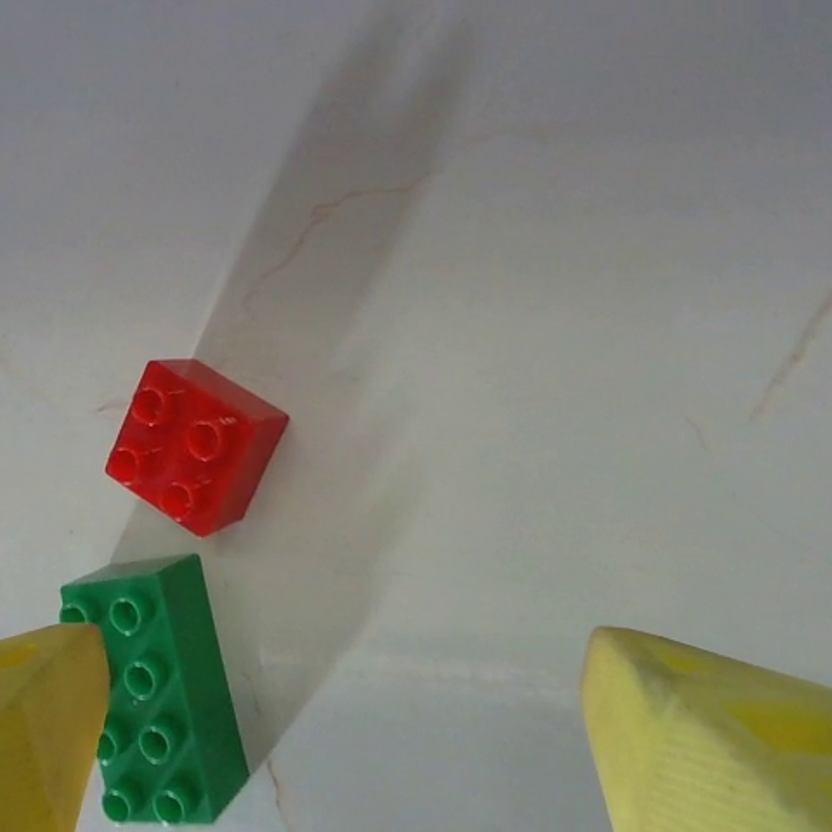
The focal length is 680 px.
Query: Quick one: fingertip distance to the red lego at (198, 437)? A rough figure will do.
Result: about 7 cm
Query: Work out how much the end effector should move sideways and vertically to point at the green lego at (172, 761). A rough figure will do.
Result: 4 cm left, then 8 cm down
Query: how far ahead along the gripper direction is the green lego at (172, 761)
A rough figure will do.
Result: about 4 cm
